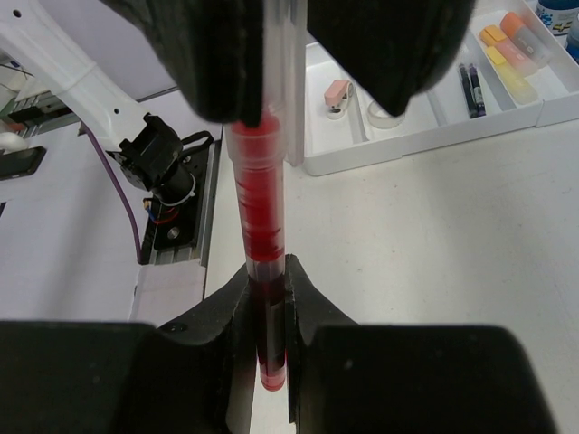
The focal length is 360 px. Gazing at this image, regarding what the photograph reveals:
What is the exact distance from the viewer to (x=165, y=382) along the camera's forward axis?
0.136 feet

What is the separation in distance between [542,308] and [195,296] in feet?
1.279

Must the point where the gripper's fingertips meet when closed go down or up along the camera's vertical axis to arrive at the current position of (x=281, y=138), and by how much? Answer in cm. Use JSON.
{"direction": "up", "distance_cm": 3.4}

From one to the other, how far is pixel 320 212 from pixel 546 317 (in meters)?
0.269

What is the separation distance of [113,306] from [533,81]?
2.170 ft

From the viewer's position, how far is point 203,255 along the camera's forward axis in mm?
499

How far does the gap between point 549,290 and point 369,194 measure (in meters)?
0.220

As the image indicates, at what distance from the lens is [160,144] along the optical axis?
1.519ft

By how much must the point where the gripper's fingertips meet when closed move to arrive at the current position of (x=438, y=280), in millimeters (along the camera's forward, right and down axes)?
(233, 167, 47)

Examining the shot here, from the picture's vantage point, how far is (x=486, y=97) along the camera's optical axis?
19.13 inches

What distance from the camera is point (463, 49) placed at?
1.802 ft

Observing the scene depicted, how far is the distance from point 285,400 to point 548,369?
24.7 centimetres

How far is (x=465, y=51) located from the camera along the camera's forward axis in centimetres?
54.5

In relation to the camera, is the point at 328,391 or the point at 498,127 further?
the point at 498,127

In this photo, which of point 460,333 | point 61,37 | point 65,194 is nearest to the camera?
point 460,333

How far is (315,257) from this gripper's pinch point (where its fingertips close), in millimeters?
297

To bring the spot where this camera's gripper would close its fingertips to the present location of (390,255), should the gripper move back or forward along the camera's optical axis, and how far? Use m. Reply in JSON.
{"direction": "forward", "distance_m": 0.265}

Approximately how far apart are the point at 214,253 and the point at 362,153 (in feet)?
0.799

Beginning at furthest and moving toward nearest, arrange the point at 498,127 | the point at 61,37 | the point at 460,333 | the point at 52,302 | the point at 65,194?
1. the point at 65,194
2. the point at 52,302
3. the point at 498,127
4. the point at 61,37
5. the point at 460,333

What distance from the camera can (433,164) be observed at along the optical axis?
1.515 ft

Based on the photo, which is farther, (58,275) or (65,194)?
(65,194)

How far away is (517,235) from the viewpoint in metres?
0.381

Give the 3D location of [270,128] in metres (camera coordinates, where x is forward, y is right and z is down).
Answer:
(0.069, -0.004, -0.018)

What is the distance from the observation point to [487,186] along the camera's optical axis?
422 millimetres

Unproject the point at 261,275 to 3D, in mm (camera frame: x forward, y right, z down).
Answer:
(96, -8, 14)

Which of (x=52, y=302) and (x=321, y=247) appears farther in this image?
(x=52, y=302)

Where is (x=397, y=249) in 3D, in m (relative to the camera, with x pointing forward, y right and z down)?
(0.416, 0.127, 0.031)
